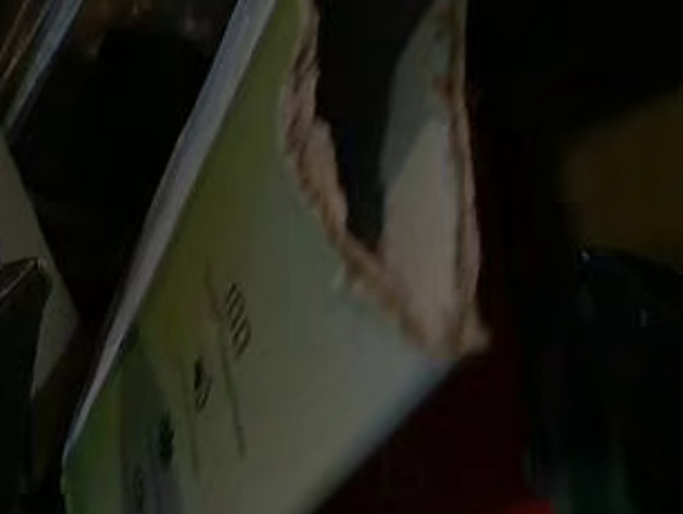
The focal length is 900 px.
Not the pixel distance, the real one: how far is pixel (359, 410) from pixel (101, 423) (m)? Roughly is fine. Use a full sentence.
Answer: The estimated distance from pixel (101, 423) to pixel (359, 410) is 0.07 meters.
Which is further off, pixel (203, 412) or pixel (359, 410)? Use a full sentence.
Answer: Between pixel (203, 412) and pixel (359, 410), the one lying at greater depth is pixel (203, 412).
Give the depth of pixel (394, 410) relative to the camera. In m, please. Roughly is fine. Use a full sentence.
Answer: The distance from the camera to pixel (394, 410) is 0.07 meters.
checking depth order, pixel (101, 372) or pixel (330, 401) nearer the camera? Use a full sentence.
Answer: The nearer to the camera, of pixel (101, 372) and pixel (330, 401), is pixel (330, 401).
